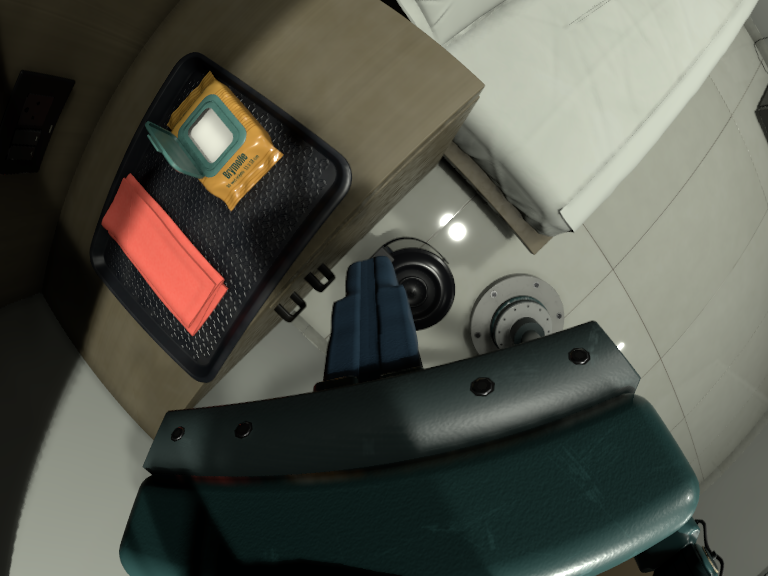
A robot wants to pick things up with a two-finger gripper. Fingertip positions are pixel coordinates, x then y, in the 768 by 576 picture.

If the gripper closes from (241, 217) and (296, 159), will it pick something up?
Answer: No

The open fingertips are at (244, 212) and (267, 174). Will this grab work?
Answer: No

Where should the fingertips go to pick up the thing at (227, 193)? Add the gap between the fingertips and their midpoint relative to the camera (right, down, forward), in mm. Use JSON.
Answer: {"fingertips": [[166, 177], [196, 142]], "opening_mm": 50, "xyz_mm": [-196, -123, 258]}

